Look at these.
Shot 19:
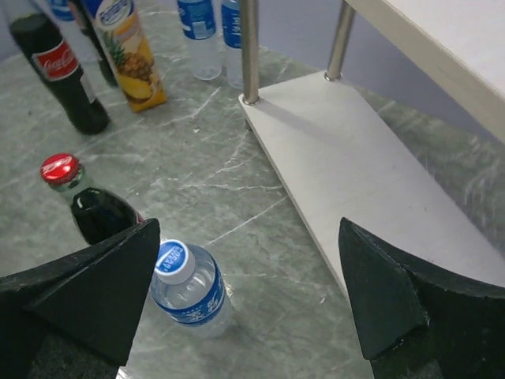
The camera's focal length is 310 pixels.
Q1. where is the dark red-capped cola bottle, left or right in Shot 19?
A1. Left.

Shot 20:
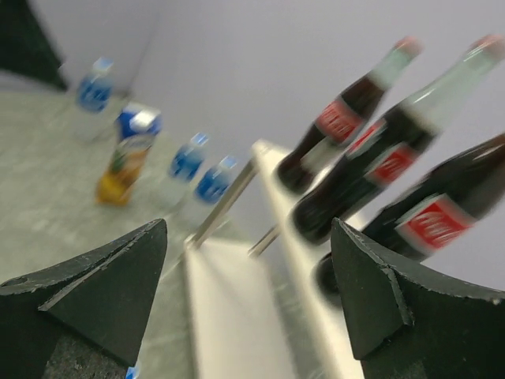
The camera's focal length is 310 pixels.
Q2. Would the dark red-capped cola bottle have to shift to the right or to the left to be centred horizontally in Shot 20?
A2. Left.

